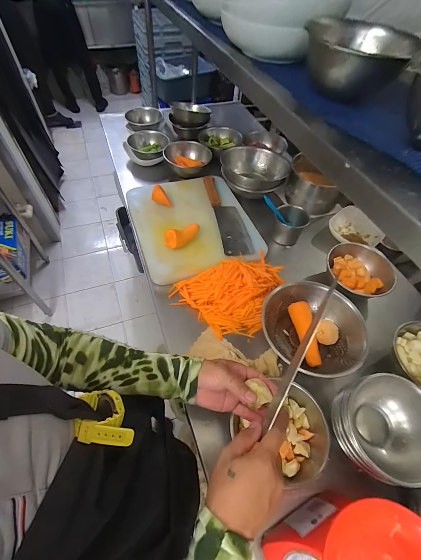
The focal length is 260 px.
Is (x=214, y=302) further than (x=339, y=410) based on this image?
Yes

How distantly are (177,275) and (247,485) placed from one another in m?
0.496

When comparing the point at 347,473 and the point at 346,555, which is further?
the point at 347,473

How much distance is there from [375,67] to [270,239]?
19.67 inches

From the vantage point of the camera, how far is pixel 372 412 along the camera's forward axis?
1.566 feet

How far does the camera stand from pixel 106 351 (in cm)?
40.9

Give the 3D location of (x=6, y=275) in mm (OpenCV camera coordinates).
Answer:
(-975, -22, 1207)

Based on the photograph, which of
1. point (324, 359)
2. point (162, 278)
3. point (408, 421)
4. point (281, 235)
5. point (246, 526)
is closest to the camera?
point (246, 526)

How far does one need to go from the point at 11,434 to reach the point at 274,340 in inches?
20.75

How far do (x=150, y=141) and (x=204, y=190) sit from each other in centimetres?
33.0

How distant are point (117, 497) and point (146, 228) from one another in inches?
27.00

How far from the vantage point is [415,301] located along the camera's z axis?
71.4 centimetres

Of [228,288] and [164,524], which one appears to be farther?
[228,288]

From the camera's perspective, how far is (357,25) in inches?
15.77

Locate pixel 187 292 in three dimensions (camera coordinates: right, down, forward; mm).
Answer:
(-59, 33, 667)

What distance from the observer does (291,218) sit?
0.810 meters

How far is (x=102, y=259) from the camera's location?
1742 mm

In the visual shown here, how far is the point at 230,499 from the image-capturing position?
0.882 feet

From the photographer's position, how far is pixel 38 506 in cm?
18.3

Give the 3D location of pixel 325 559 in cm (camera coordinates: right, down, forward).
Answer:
(13.6, 33.2, 30.0)

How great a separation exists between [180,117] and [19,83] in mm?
1635

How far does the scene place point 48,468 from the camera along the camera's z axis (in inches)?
8.08

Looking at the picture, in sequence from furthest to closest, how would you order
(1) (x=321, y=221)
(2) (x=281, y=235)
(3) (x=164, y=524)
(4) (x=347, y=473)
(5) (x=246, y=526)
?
(1) (x=321, y=221), (2) (x=281, y=235), (4) (x=347, y=473), (3) (x=164, y=524), (5) (x=246, y=526)
